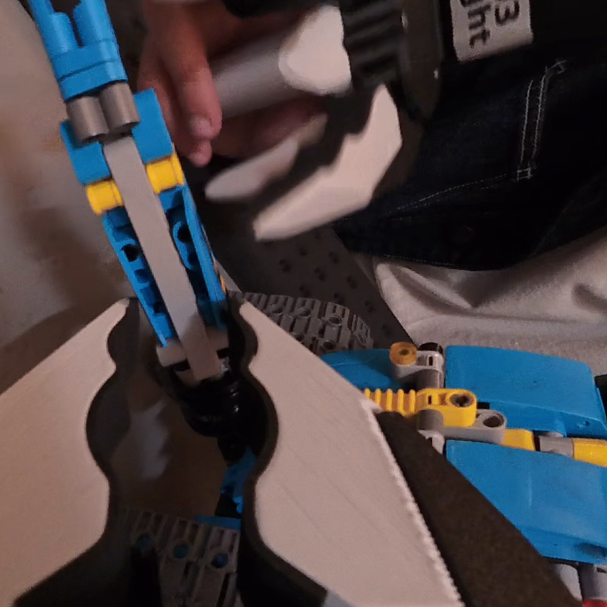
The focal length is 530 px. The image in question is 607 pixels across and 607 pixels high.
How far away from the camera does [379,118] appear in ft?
0.634

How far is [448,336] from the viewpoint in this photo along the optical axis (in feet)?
1.438

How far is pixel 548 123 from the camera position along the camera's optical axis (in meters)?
0.376

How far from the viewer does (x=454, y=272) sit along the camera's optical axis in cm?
45.1

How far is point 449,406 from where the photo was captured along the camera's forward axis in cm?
15.9

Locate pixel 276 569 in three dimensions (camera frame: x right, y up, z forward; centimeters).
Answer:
(-0.4, -3.5, 6.7)

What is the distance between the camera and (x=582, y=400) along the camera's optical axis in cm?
17.4

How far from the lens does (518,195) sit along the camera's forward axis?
1.315 feet

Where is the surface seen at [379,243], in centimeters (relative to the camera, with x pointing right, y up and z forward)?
(5.4, 4.4, 45.0)

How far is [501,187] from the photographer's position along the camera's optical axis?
0.401m

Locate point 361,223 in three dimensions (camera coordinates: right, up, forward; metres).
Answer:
(0.039, 0.059, 0.439)

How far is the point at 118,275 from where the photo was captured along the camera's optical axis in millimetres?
255
